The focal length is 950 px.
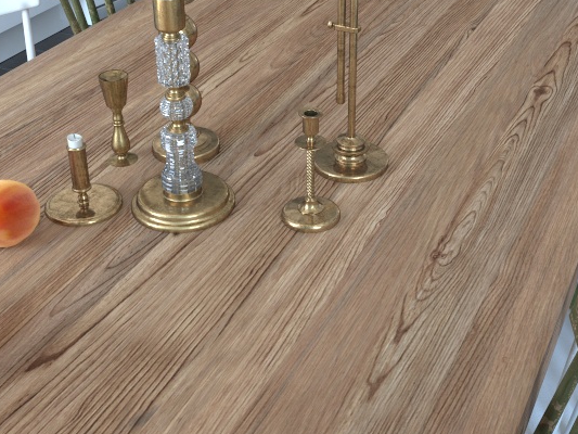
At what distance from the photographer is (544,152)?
1431 mm

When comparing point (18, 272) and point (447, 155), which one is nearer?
point (18, 272)

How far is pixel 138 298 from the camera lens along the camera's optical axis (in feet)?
3.84

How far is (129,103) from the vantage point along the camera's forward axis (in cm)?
159

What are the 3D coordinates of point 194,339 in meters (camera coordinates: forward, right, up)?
(1.10, -0.10, -0.13)

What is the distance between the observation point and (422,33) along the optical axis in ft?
6.02

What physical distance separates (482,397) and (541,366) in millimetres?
96

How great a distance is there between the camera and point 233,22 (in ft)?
6.16

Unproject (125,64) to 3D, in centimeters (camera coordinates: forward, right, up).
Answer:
(171, -29, 27)

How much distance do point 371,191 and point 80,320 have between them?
17.3 inches

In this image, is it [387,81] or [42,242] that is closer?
[42,242]

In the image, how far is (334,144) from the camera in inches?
55.1

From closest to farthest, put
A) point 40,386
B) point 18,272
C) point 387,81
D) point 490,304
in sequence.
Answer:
point 40,386, point 490,304, point 18,272, point 387,81

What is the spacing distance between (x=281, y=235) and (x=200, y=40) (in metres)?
0.66

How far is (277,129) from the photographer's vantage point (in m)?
1.51

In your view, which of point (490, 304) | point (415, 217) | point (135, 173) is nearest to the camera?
point (490, 304)

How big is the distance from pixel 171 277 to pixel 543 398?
22.7 inches

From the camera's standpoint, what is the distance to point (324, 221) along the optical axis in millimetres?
1273

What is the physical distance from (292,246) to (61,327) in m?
0.30

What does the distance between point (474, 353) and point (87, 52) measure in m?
1.00

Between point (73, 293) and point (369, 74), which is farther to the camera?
point (369, 74)

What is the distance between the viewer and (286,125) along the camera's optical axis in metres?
1.52

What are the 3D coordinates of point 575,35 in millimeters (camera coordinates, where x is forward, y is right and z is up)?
(1816, 563, 356)
